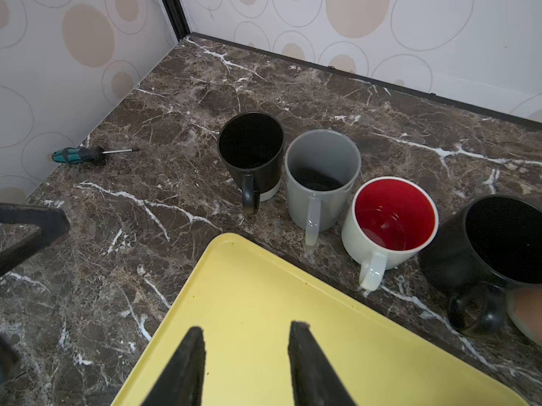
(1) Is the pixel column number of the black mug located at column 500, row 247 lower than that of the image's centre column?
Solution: No.
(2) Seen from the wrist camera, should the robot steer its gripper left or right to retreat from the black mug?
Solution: Left.
